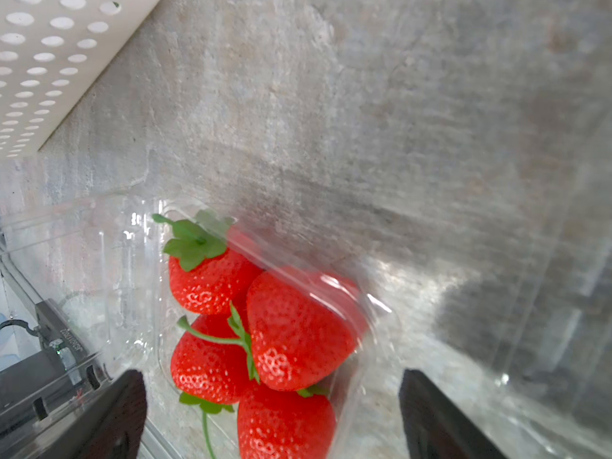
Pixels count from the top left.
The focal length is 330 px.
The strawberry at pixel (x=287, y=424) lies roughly 4 cm from the fingertips.
